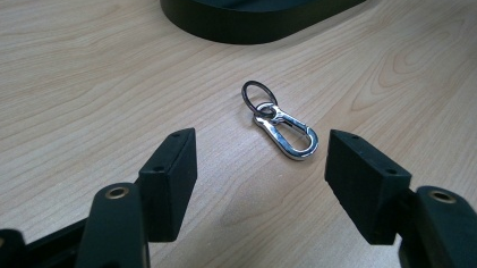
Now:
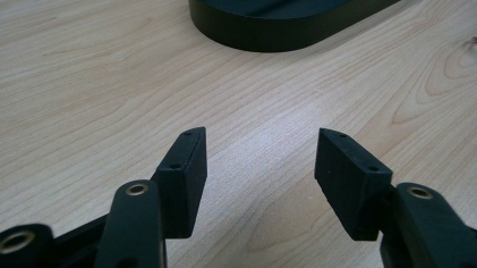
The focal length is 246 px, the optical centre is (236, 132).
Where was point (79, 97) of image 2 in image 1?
[40, 80]
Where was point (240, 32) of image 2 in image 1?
[212, 23]
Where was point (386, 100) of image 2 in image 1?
[346, 90]
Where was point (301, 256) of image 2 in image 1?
[272, 228]
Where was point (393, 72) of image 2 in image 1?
[351, 66]
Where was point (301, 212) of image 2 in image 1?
[272, 189]
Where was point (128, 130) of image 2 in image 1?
[97, 114]
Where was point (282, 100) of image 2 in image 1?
[252, 88]
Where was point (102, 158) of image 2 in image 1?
[68, 142]
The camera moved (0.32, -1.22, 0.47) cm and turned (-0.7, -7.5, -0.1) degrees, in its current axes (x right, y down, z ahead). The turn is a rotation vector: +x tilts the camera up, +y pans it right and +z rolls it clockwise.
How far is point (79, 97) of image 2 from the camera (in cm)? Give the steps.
In image 1: (40, 80)
Lens distortion: small
Without the rotation = (40, 80) rotated by (0.7, 7.5, 0.1) degrees = (88, 81)
Shift in y = 81 − 97 = -16 px
Pixels from centre = 81 − 132 = -51 px
Depth = (focal length × move down − pixels from centre × move ahead) / shift = (246 × (-1.22) − (-51) × 0.47) / (-16) = (-300.12 − (-23.97)) / (-16) = -276.15 / (-16) = 17.3 cm
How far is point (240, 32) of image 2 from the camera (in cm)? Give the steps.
In image 1: (212, 23)
Lens distortion: small
Without the rotation = (212, 23) rotated by (0.7, 7.5, 0.1) degrees = (244, 20)
Shift in y = 20 − 32 = -12 px
Pixels from centre = 20 − 132 = -112 px
Depth = (focal length × move down − pixels from centre × move ahead) / shift = (246 × (-1.22) − (-112) × 0.47) / (-12) = (-300.12 − (-52.64)) / (-12) = -247.48 / (-12) = 20.6 cm
